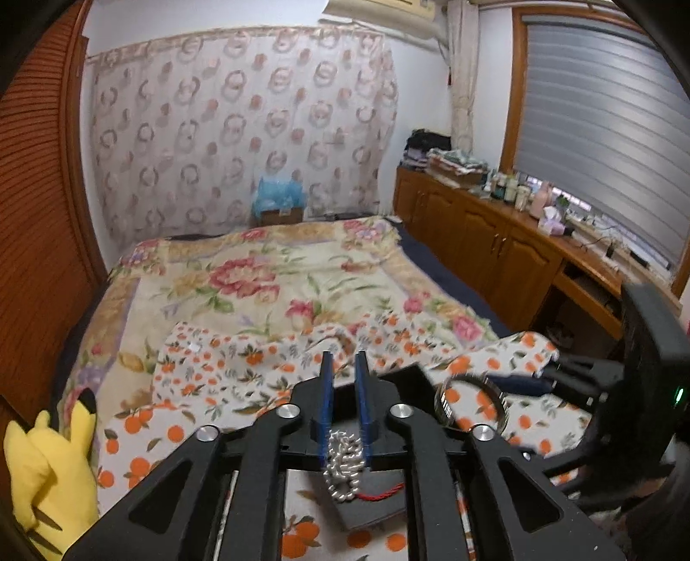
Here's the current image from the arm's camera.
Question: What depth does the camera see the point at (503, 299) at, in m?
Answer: About 1.32 meters.

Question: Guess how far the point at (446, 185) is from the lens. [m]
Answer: About 1.59 meters.

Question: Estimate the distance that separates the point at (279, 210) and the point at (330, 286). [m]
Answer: About 1.04 meters.

